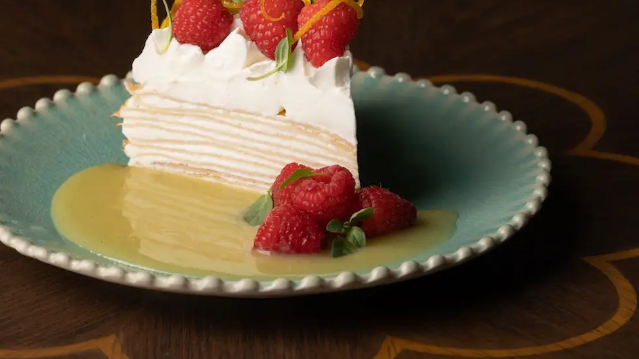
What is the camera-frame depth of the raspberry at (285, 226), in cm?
65.3
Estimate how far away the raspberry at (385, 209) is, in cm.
66.5
